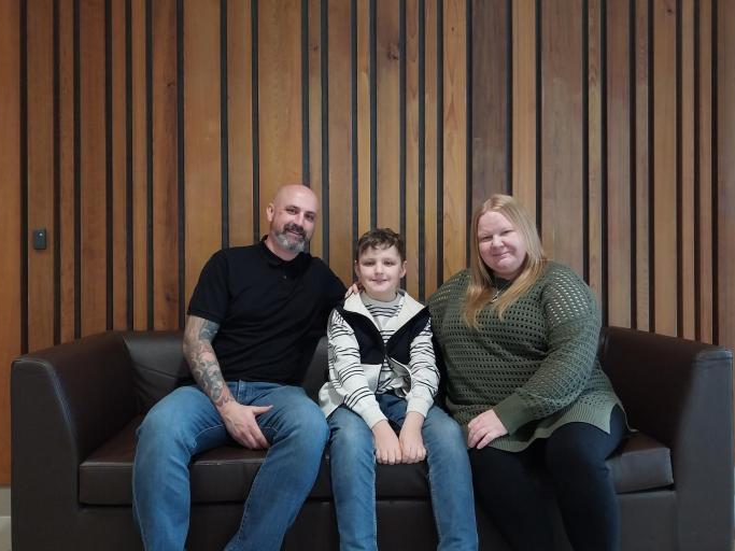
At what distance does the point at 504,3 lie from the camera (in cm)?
281

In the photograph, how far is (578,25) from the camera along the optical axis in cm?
282

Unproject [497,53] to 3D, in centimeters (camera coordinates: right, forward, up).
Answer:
(68, 281, 115)

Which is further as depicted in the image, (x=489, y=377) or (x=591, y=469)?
(x=489, y=377)

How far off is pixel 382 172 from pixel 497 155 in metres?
0.61

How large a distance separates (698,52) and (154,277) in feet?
10.1

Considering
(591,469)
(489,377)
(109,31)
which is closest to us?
(591,469)

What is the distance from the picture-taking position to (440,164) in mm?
2833

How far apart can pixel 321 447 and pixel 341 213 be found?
1.30 metres

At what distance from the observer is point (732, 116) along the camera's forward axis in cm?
286

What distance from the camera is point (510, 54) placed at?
9.28ft

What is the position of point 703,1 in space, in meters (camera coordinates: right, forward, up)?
(1.78, 2.88, 1.45)

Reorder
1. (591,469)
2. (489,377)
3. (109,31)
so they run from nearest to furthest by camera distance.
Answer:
(591,469) → (489,377) → (109,31)

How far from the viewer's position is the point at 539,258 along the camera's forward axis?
212 cm

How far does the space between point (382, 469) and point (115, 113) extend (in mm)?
2164

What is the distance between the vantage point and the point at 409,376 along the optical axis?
6.97 feet

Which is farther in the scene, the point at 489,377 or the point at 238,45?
the point at 238,45

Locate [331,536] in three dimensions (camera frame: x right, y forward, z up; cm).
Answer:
(-12, 186, -90)

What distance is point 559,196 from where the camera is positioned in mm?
2826

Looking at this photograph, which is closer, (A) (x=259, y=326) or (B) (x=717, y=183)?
(A) (x=259, y=326)

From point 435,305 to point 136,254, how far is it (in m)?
1.54

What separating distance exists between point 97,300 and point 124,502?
120 cm

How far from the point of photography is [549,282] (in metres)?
2.01
